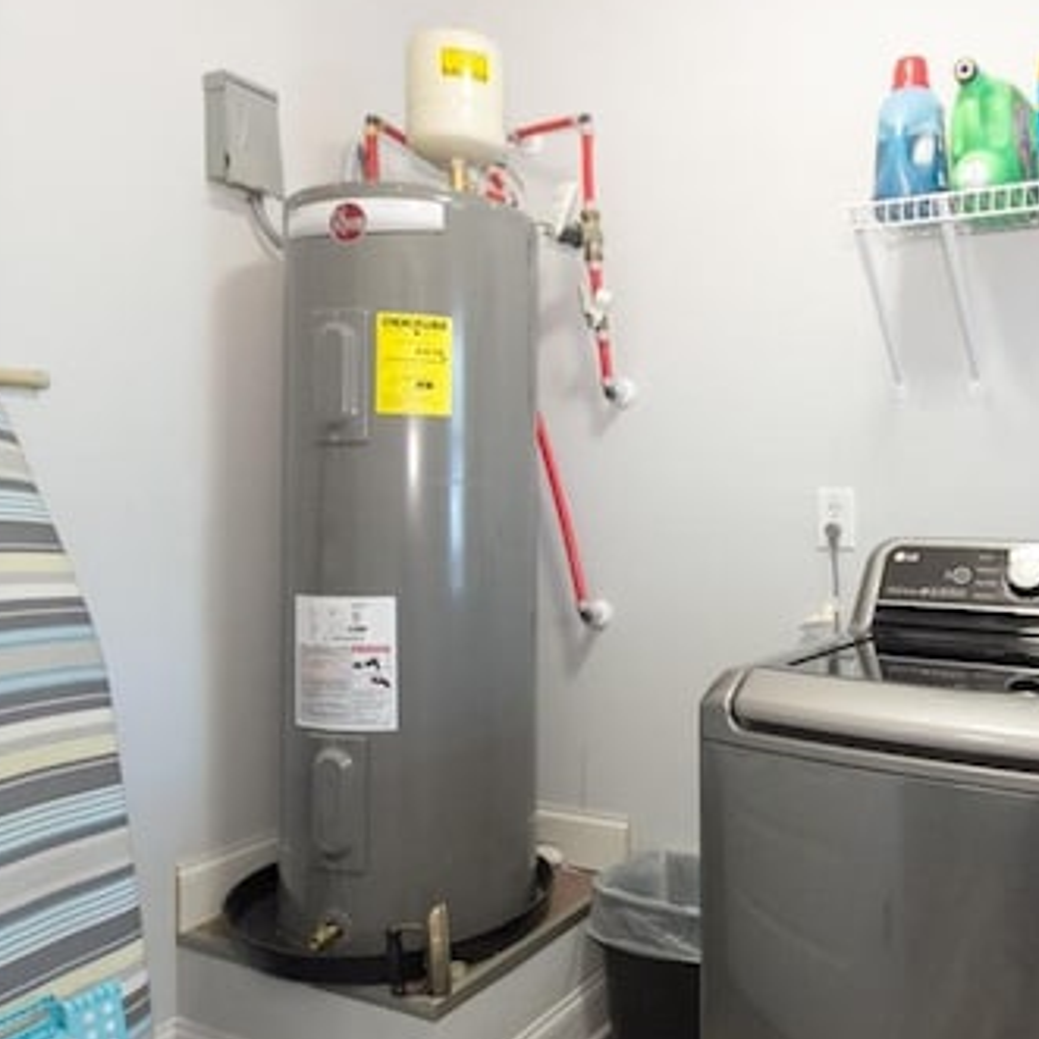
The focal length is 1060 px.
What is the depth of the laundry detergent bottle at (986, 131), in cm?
165.5
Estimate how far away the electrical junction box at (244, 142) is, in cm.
199.3
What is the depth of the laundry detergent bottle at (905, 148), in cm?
171.9
